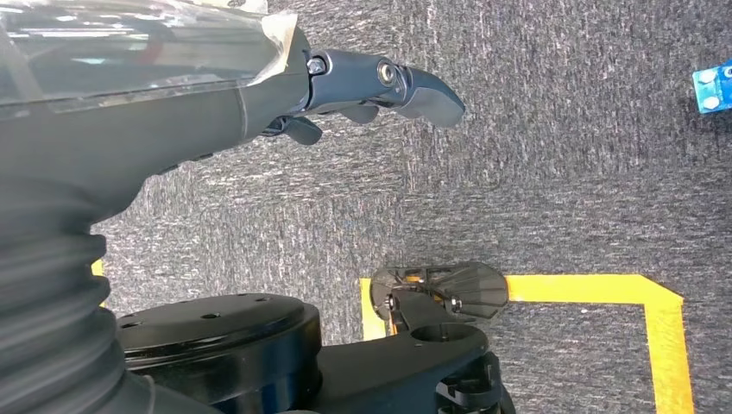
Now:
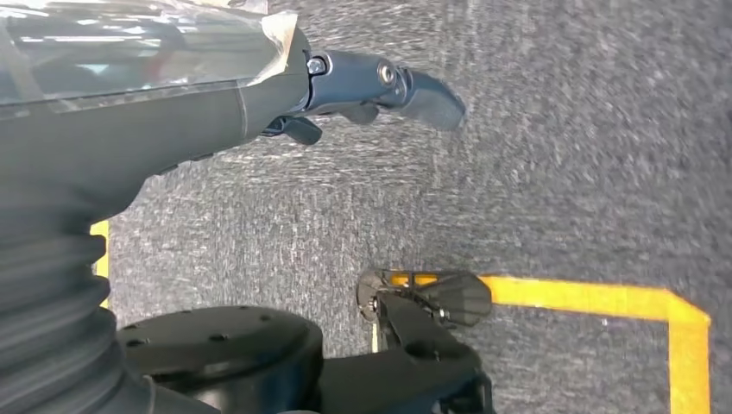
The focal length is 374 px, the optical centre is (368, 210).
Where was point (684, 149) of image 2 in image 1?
[641, 137]
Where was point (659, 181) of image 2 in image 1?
[621, 169]
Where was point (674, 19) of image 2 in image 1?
[619, 15]
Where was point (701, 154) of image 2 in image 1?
[657, 141]
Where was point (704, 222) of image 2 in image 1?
[668, 206]
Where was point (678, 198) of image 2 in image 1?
[640, 185]
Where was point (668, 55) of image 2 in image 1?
[617, 49]
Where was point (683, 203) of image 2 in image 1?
[646, 189]
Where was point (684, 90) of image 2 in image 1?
[635, 81]
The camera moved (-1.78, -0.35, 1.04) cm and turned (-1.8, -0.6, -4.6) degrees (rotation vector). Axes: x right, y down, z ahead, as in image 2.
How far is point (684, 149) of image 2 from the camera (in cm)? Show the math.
Same point in image 1: (641, 137)
Lens distortion: small
Corrected for the turn = (641, 137) rotated by (1.8, 0.6, 4.6) degrees = (654, 147)
Disparity in x = 654 − 684 = -30 px
Pixels from centre = 654 − 368 = 286 px
Depth = (focal length × move right − pixels from centre × move ahead) ÷ disparity = (374 × (-1.78) − 286 × 1.04) ÷ (-30) = (-665.72 − 297.44) ÷ (-30) = -963.16 ÷ (-30) = 32.1 cm
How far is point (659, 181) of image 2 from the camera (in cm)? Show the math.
Same point in image 1: (621, 169)
Lens distortion: small
Corrected for the turn = (621, 169) rotated by (1.8, 0.6, 4.6) degrees = (631, 178)
Disparity in x = 631 − 659 = -28 px
Pixels from centre = 631 − 368 = 263 px
Depth = (focal length × move right − pixels from centre × move ahead) ÷ disparity = (374 × (-1.78) − 263 × 1.04) ÷ (-28) = (-665.72 − 273.52) ÷ (-28) = -939.24 ÷ (-28) = 33.5 cm
